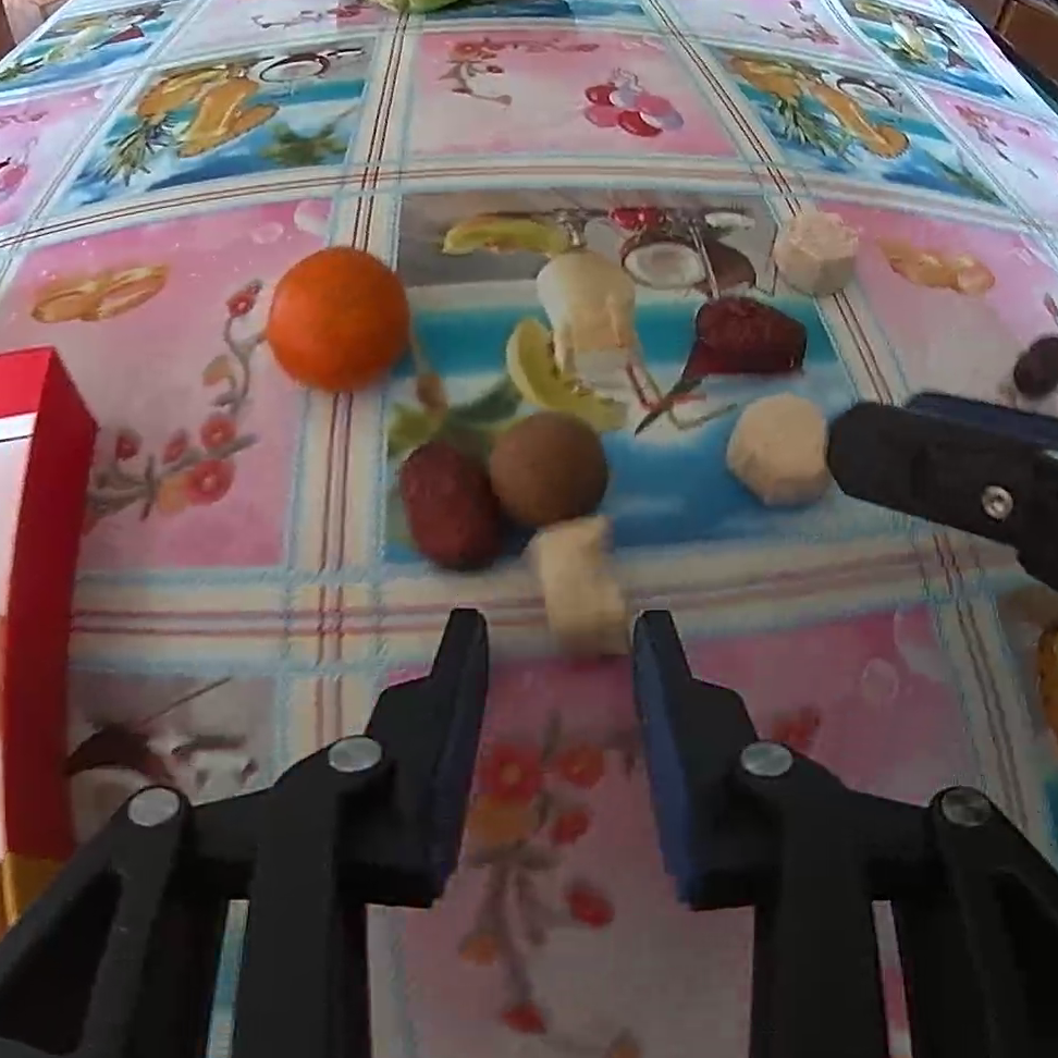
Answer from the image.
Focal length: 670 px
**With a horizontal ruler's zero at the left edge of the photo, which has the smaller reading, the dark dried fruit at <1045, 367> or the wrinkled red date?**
The wrinkled red date.

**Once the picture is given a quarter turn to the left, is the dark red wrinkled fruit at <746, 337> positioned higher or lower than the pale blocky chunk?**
Higher.

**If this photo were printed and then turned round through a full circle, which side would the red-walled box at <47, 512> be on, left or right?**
Left.

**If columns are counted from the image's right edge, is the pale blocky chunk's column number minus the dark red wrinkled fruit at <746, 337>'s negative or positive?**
Positive.

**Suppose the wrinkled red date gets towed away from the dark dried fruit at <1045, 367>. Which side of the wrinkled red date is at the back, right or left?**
Right.

